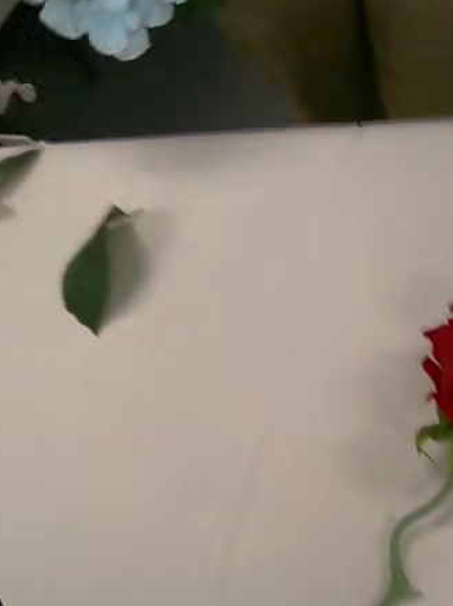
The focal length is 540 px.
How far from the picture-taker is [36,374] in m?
0.416

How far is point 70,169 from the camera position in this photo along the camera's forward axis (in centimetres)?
53.5

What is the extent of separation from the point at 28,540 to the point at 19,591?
3.1 cm

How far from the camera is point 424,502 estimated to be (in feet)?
0.865

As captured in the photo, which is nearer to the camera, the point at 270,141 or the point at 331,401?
the point at 331,401

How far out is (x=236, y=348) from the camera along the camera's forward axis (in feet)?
1.164

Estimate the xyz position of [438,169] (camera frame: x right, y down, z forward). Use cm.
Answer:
(14.1, -8.9, 36.3)

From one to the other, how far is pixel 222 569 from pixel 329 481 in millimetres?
77

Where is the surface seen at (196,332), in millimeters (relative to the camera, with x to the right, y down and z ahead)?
(-21, 21, 375)

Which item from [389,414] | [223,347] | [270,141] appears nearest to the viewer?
[389,414]

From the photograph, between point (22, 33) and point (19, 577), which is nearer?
point (19, 577)

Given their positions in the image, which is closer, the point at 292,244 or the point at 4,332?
the point at 292,244

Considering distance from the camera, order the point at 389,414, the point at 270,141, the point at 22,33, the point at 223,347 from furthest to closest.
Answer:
the point at 22,33 > the point at 270,141 > the point at 223,347 > the point at 389,414

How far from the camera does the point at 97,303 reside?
1.369ft

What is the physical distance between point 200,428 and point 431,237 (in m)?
0.188

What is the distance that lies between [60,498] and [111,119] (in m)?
1.750

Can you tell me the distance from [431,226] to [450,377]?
0.432ft

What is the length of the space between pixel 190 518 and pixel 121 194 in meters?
0.292

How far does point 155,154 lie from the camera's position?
492mm

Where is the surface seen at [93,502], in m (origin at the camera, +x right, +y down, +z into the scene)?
(-0.086, 0.129, 0.339)

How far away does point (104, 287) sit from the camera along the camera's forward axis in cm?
41.1

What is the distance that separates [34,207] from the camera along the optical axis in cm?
52.7

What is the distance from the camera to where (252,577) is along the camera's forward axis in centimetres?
27.7
